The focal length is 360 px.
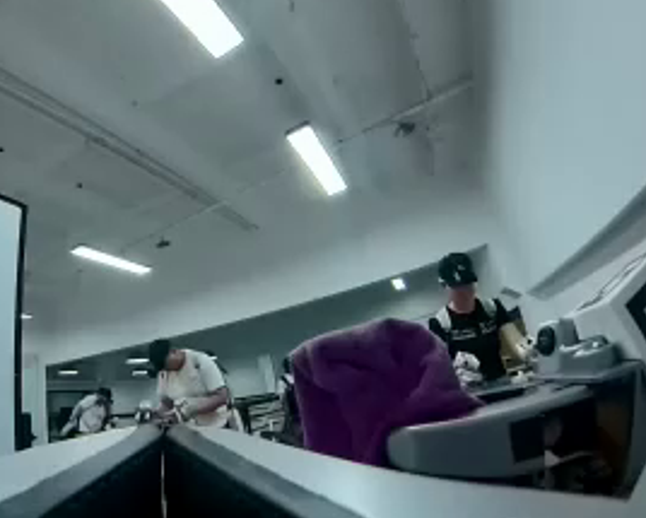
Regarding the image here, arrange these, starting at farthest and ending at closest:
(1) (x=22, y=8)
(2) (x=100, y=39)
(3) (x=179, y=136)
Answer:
1. (3) (x=179, y=136)
2. (2) (x=100, y=39)
3. (1) (x=22, y=8)

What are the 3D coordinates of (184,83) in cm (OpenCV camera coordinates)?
(-98.6, -140.0, 253.2)

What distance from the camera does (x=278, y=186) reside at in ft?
14.461

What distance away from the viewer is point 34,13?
1.475 m

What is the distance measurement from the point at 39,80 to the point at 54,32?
436 mm

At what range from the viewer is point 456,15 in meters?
2.494

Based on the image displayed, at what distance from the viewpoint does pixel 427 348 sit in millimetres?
216

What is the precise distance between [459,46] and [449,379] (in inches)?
128.35

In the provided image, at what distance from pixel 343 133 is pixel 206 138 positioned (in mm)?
1310

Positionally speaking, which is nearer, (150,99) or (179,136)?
(150,99)

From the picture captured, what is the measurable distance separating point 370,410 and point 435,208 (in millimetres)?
4586

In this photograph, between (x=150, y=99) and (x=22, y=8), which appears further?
(x=150, y=99)

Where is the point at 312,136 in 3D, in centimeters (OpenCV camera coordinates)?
(-4.6, -91.4, 274.1)

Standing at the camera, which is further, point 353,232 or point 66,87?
point 353,232

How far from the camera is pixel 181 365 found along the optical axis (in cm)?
226.9

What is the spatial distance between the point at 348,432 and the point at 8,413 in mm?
797

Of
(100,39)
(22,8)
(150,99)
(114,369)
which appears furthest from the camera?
(114,369)

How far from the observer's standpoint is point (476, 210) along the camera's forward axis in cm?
445.3

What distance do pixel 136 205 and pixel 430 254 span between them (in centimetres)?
355.1

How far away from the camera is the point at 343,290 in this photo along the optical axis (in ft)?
15.137

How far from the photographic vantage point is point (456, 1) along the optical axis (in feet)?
7.790

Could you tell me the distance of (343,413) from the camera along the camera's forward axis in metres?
0.213

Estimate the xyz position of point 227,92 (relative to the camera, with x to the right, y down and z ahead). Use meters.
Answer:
(-0.704, -1.389, 2.807)
